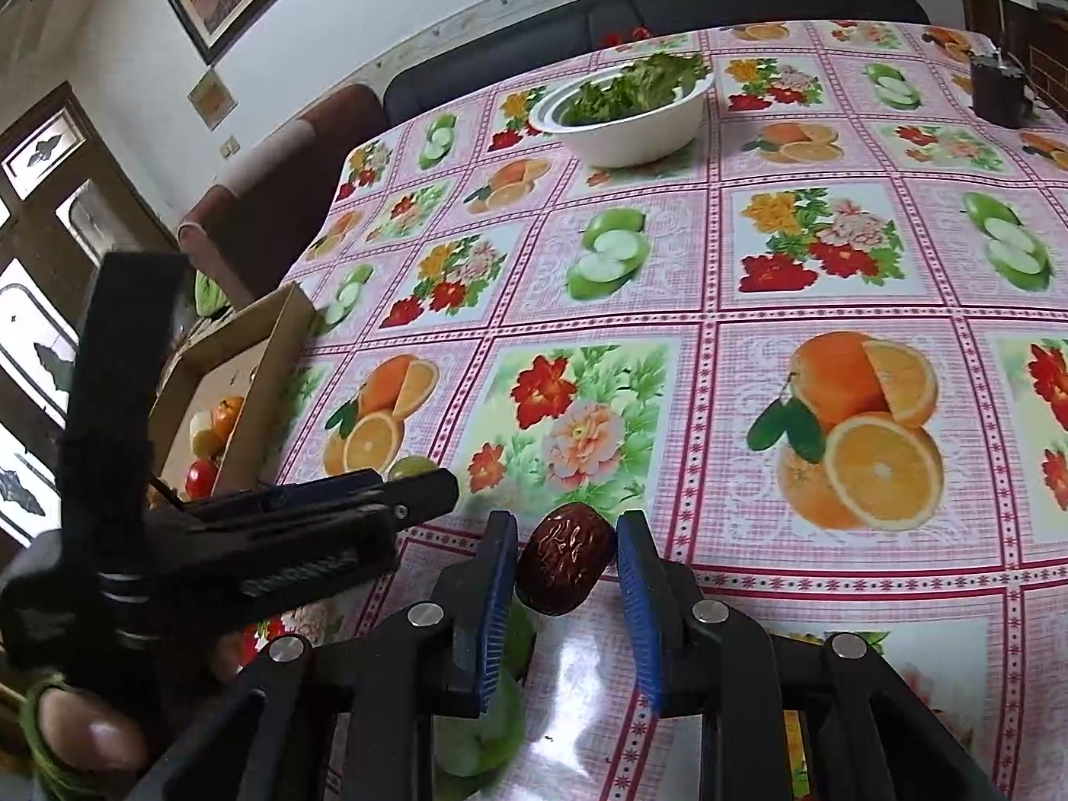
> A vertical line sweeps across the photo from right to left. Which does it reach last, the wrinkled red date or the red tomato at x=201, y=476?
the red tomato
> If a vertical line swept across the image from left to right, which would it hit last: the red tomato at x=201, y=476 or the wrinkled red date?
the wrinkled red date
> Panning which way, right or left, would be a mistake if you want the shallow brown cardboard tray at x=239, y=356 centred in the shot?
right
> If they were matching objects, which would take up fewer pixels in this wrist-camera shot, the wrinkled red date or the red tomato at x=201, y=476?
the red tomato
